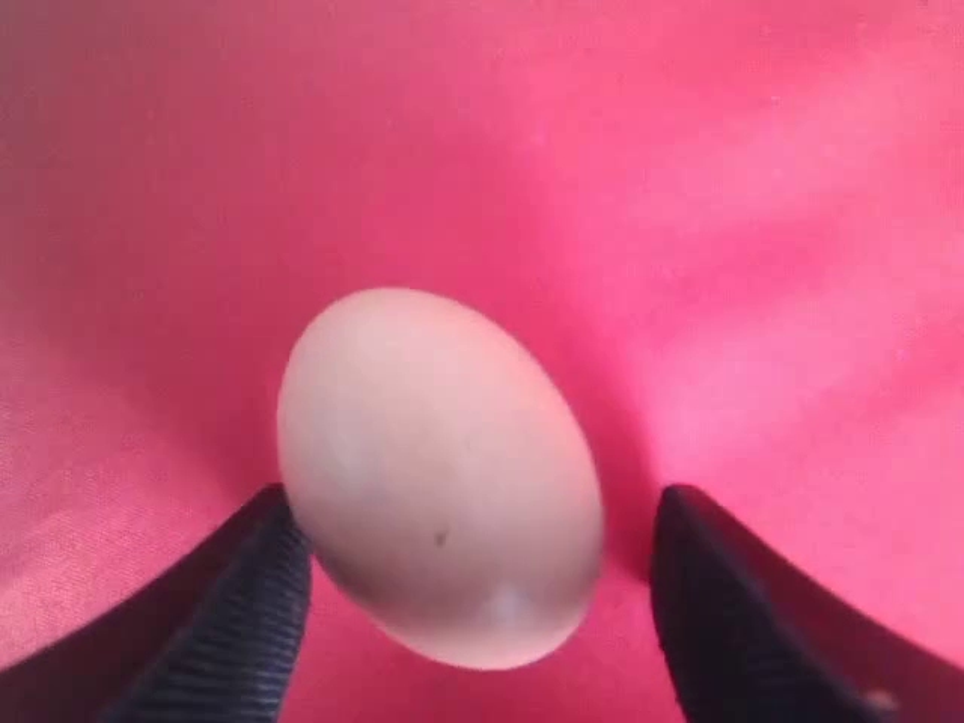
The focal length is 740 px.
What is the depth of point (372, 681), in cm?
12.9
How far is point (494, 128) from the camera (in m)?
0.132
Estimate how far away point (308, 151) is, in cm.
13.3
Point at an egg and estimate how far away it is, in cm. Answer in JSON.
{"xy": [437, 460], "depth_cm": 10.0}
